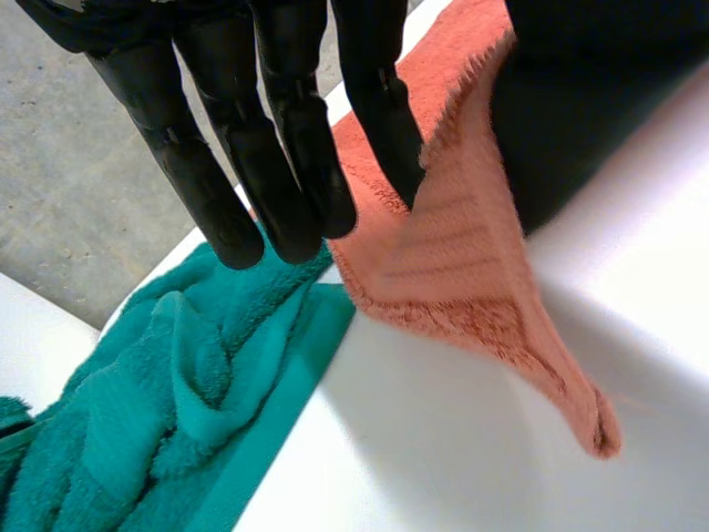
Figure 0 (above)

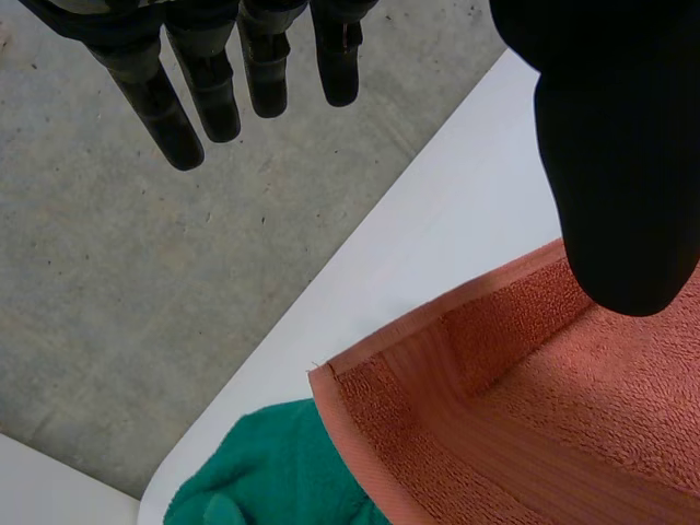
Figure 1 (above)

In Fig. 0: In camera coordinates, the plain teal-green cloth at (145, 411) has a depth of 21.0 centimetres.
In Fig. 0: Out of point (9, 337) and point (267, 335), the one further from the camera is point (9, 337).
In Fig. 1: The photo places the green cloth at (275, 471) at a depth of 29.3 centimetres.
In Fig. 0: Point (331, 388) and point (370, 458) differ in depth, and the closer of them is point (370, 458).
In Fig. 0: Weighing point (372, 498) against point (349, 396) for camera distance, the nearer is point (372, 498).
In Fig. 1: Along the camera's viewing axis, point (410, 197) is 52.0 centimetres out.
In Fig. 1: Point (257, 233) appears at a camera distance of 53.7 centimetres.
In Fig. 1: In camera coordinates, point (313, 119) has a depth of 53.7 centimetres.
